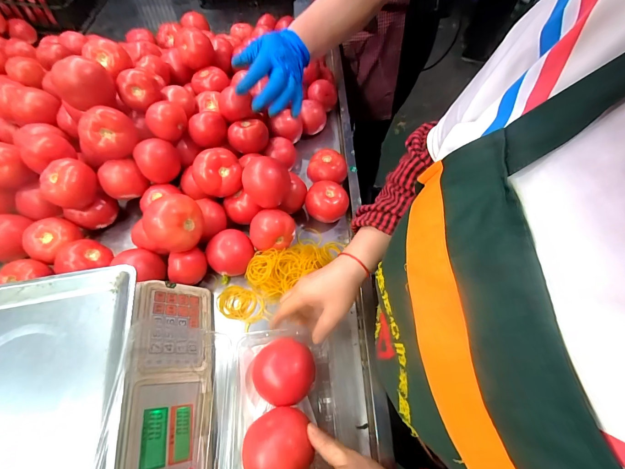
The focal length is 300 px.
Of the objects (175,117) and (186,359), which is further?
(175,117)

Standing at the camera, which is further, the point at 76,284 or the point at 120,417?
the point at 76,284

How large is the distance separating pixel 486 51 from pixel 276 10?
1846 mm

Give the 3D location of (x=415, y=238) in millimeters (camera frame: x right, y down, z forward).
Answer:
(84, 4, 246)

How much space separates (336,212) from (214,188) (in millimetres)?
208

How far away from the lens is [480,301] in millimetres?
206

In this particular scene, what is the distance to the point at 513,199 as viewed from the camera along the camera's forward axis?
0.199 m

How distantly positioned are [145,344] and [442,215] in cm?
37.3

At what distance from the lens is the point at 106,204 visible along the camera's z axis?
1.706 feet

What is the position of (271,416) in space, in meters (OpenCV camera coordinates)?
(-0.049, 0.218, 0.359)

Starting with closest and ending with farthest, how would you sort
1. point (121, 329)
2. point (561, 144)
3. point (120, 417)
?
1. point (561, 144)
2. point (120, 417)
3. point (121, 329)

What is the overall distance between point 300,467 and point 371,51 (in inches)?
37.11

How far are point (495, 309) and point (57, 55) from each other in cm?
91.6

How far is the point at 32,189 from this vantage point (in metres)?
0.505

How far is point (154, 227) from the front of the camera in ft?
1.349

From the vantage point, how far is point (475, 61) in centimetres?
229.2

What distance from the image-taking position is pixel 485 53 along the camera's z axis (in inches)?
88.44

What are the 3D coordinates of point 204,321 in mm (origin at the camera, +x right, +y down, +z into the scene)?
(-161, 129, 446)

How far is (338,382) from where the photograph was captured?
42.3 cm

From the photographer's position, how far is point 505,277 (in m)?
0.199

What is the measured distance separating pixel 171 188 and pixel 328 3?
40.2 cm

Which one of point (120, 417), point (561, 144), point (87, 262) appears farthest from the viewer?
point (87, 262)

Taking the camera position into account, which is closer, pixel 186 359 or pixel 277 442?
pixel 277 442
